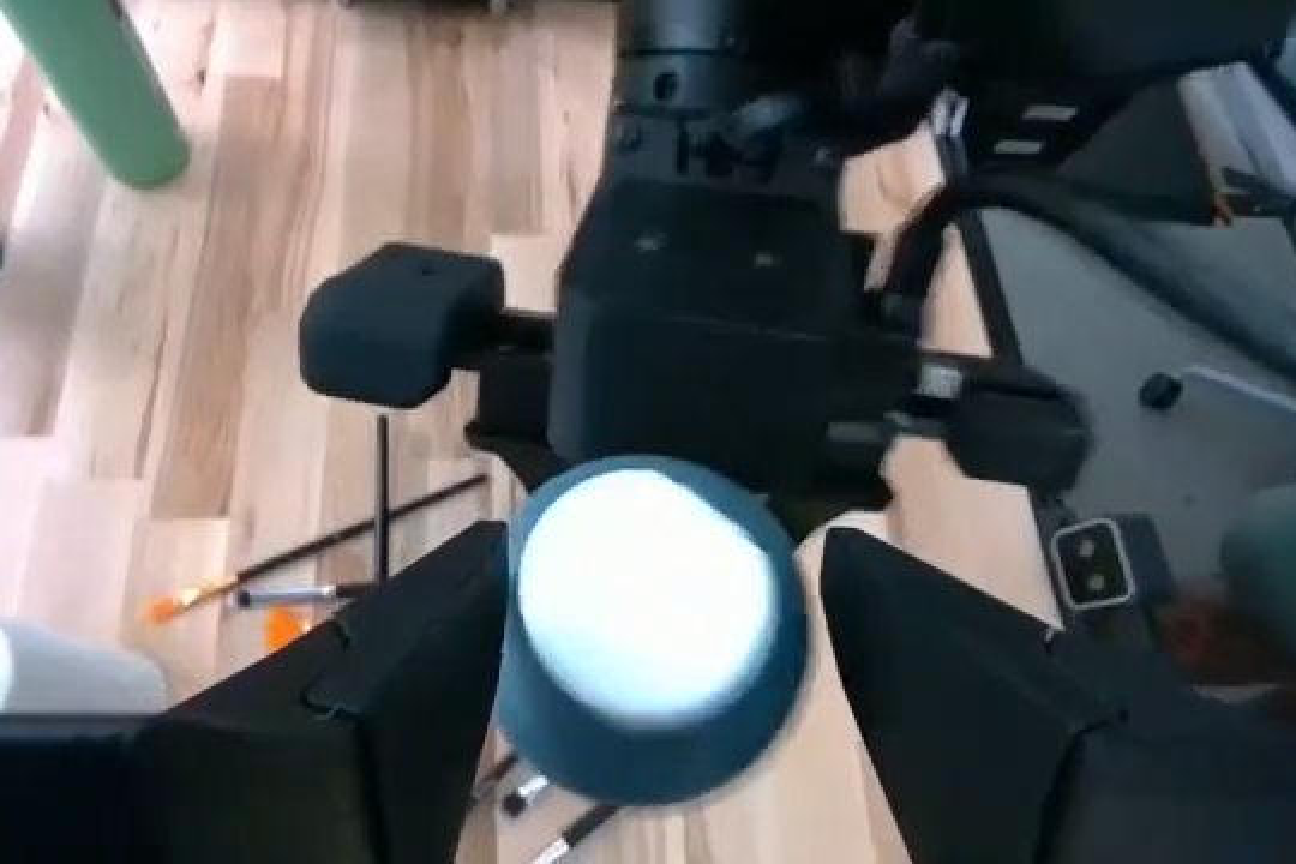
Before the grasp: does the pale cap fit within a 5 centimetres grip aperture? yes
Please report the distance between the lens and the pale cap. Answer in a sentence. The camera sees the pale cap at a depth of 8.2 centimetres.
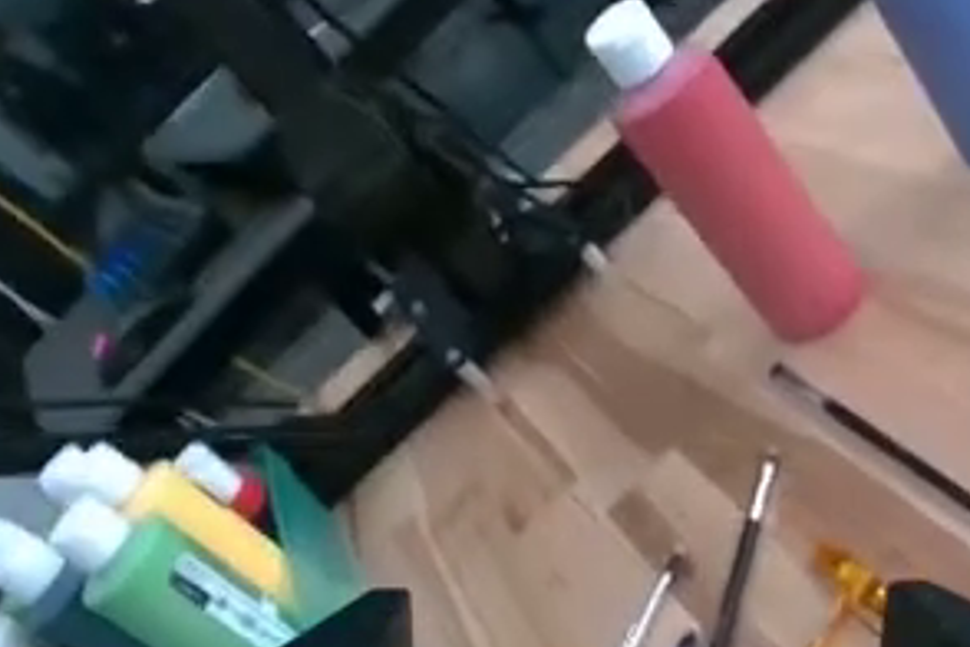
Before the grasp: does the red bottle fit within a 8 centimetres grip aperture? yes
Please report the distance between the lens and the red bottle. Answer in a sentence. The camera sees the red bottle at a depth of 44.0 centimetres.
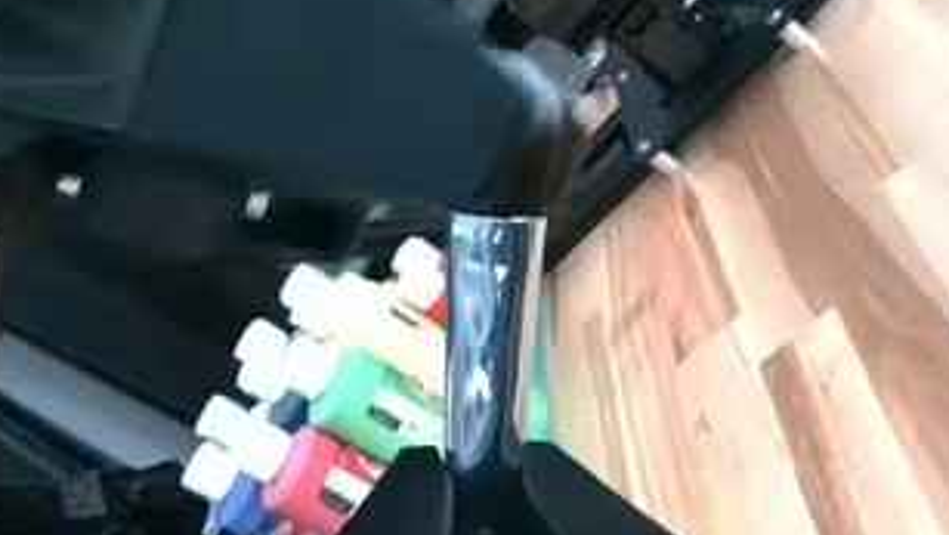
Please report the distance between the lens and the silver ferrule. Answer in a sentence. The camera sees the silver ferrule at a depth of 9.7 centimetres.
